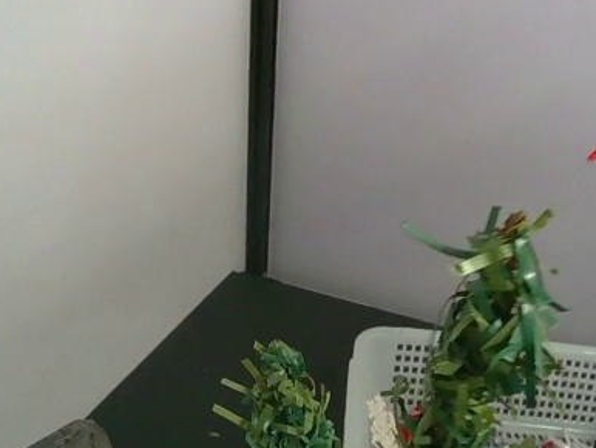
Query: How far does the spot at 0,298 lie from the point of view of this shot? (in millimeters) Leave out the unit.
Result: 535
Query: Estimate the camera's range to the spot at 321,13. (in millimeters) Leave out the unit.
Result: 818
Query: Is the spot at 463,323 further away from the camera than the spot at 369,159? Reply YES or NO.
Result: NO.
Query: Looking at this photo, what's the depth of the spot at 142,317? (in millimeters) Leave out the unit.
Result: 755
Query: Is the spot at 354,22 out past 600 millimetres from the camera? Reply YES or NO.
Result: YES.
